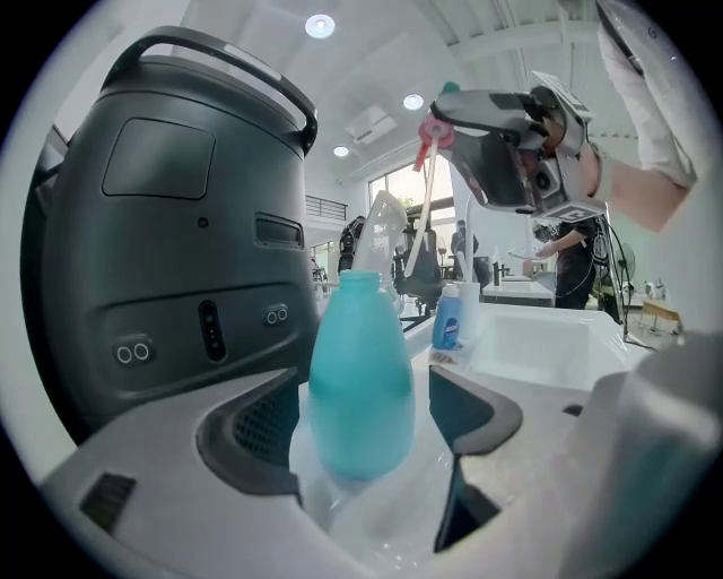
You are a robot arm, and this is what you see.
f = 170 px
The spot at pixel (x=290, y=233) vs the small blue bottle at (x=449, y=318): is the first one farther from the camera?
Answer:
yes
